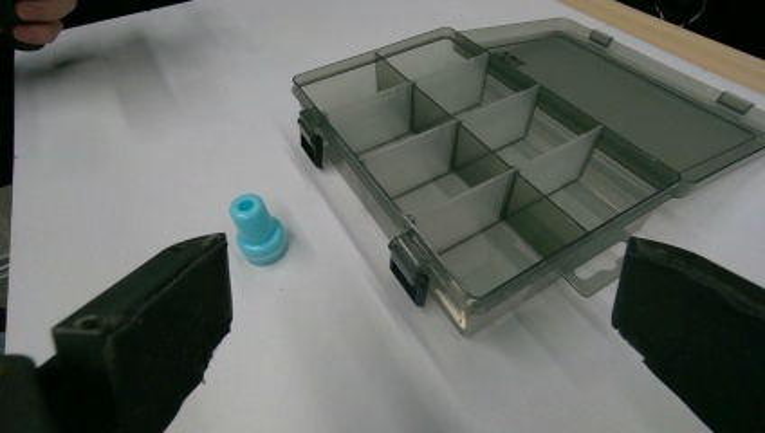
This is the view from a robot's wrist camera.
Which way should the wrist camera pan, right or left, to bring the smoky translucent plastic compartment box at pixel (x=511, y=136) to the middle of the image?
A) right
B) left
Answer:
A)
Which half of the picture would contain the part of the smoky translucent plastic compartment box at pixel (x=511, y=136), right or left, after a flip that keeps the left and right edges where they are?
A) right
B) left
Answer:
A)
